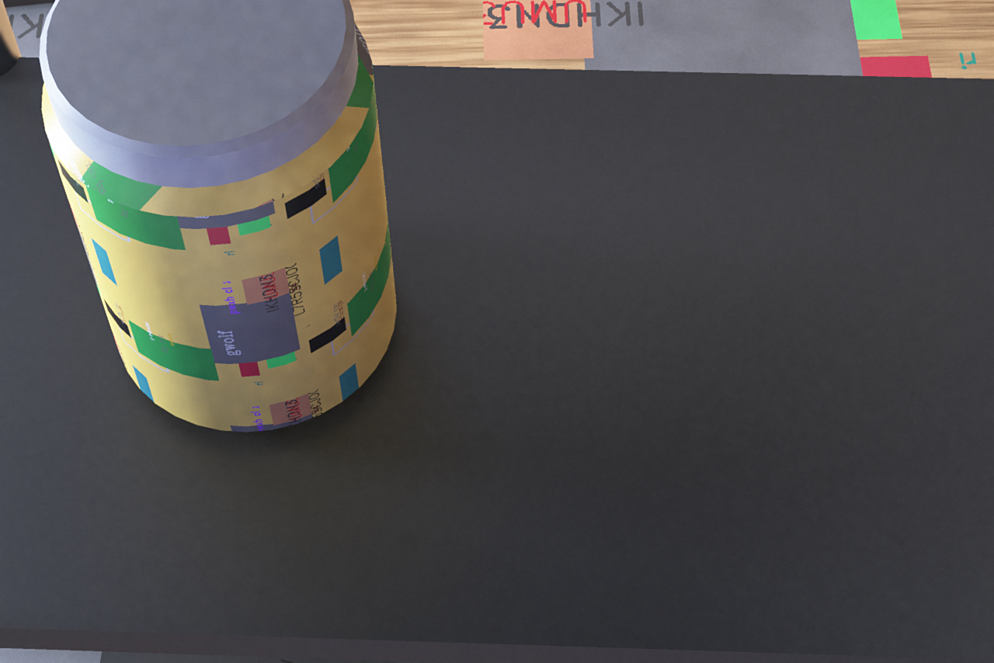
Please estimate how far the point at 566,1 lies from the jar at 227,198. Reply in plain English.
Somewhere around 23.6 in.
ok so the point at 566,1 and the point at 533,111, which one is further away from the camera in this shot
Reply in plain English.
I think the point at 566,1.
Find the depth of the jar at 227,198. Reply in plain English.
17.3 in or so.
